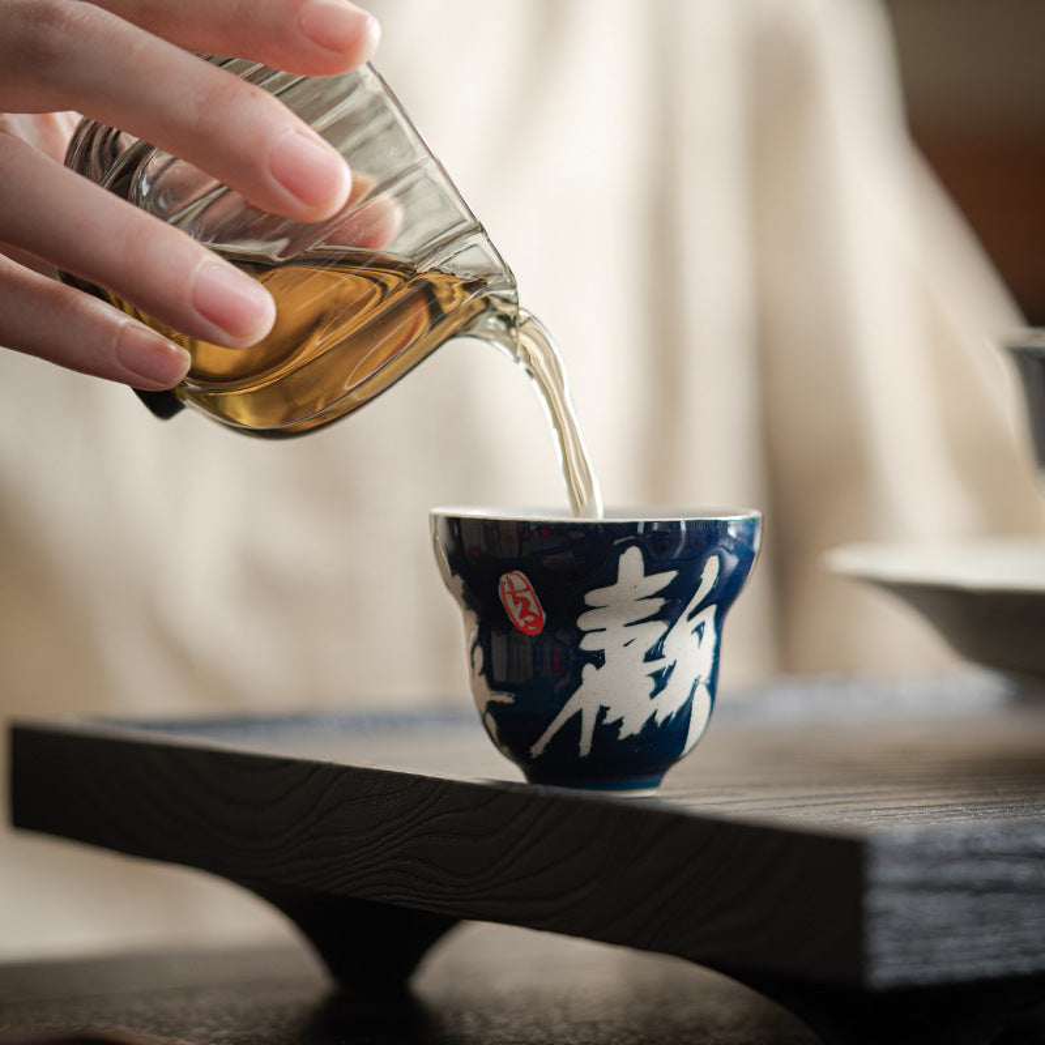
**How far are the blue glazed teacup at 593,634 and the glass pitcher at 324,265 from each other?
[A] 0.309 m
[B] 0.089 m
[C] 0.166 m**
B

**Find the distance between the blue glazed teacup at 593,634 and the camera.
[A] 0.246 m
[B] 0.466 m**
B

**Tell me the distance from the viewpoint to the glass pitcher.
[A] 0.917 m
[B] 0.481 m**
B

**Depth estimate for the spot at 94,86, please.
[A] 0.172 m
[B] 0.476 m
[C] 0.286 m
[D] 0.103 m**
B

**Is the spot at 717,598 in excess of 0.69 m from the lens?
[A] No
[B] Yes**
A

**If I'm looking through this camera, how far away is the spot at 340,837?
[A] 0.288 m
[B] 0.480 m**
B

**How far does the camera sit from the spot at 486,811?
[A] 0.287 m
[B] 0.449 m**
B

